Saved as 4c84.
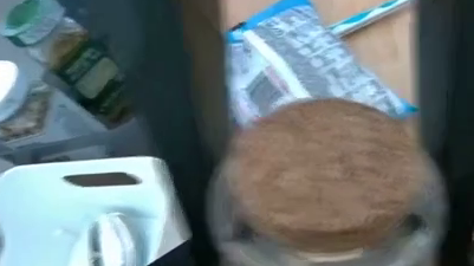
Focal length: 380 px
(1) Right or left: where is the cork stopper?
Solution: right
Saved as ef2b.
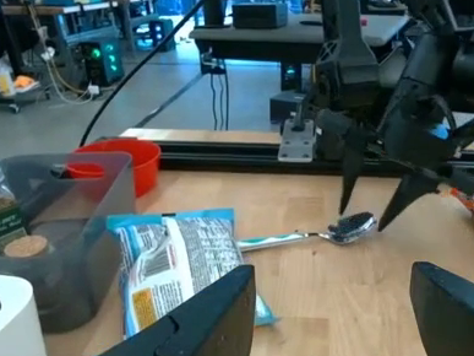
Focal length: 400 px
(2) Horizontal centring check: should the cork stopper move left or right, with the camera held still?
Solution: right
